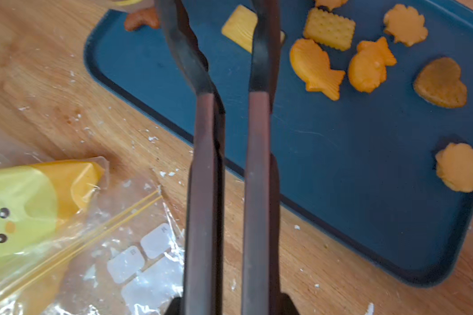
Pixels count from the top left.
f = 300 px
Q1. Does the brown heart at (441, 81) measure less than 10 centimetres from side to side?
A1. yes

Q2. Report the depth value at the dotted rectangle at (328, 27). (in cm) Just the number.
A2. 30.3

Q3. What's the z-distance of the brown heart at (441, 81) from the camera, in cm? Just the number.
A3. 29.2

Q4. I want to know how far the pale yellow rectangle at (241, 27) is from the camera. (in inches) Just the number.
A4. 11.8

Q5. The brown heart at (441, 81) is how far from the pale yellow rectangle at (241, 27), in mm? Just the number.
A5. 201

